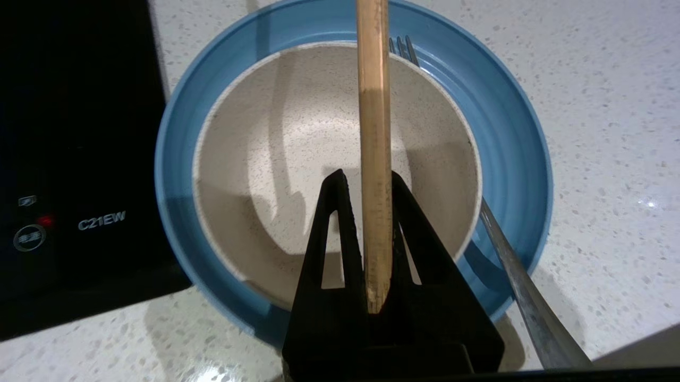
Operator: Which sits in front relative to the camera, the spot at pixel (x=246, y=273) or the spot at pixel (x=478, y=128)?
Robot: The spot at pixel (x=246, y=273)
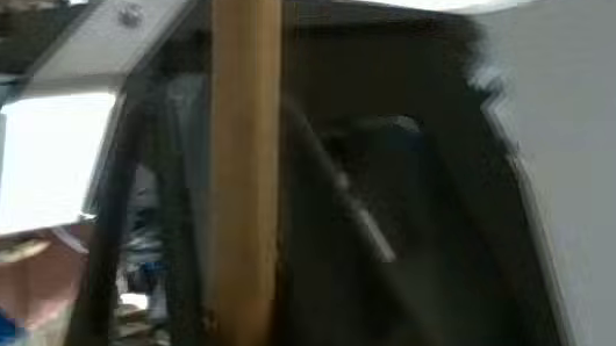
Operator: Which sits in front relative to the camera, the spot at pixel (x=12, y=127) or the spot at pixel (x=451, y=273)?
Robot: The spot at pixel (x=12, y=127)
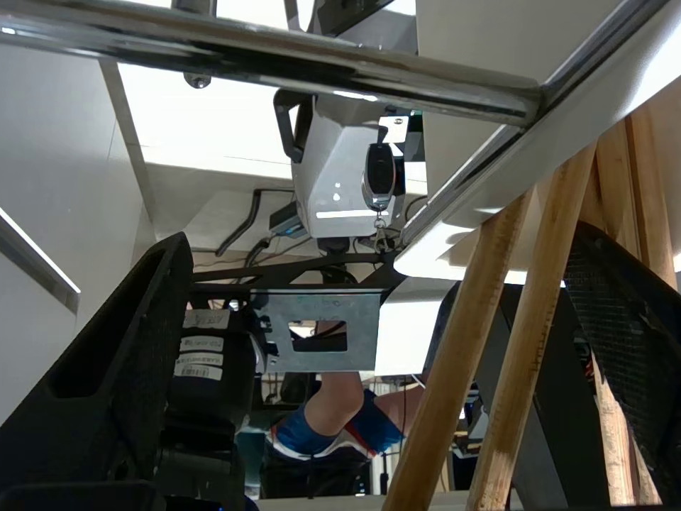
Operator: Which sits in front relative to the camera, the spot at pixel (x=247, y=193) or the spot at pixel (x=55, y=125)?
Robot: The spot at pixel (x=55, y=125)
